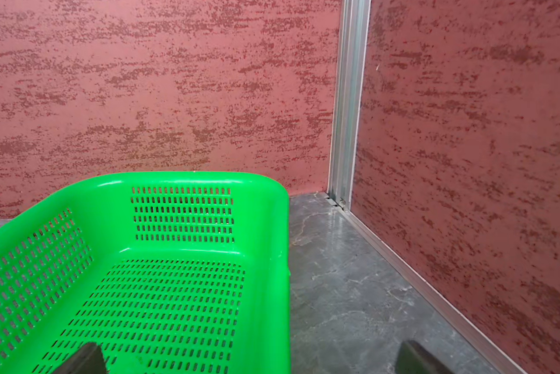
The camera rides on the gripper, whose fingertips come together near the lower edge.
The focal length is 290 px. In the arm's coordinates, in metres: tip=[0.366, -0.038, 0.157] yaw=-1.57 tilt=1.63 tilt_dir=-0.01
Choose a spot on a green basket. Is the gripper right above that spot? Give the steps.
Green basket: pixel (154, 323)
Spot straight below the gripper: below the image
Gap right in the image ≈ -0.105 m
Gap up in the image ≈ 0.151 m
Image right, in the arm's axes = (cos(yaw), sin(yaw)) = (cos(-1.57), sin(-1.57)) = (0.001, -1.000)
Image up, in the arm's axes = (-sin(yaw), cos(yaw)) = (1.000, 0.001)
Move = gap right · image right + gap up · image up = -0.105 · (0.001, -1.000) + 0.151 · (1.000, 0.001) = (0.151, 0.105) m
Target = tip + move = (0.366, -0.038) + (0.151, 0.105) = (0.517, 0.067) m
Length of the move = √(0.151² + 0.105²) = 0.184 m
Lined up (within 0.02 m)? 0.184 ≥ 0.02, so no
